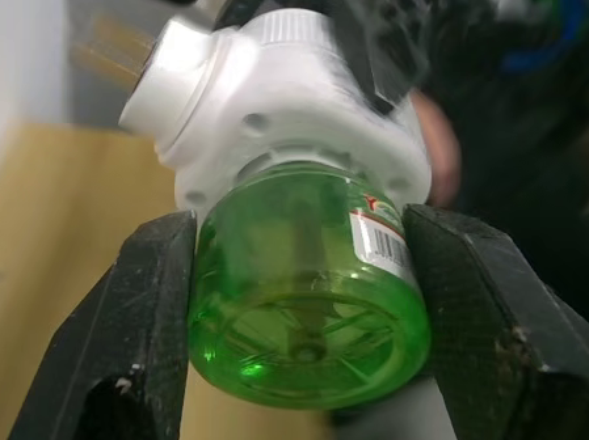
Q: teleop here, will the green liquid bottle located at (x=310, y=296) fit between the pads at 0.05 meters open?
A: Yes.
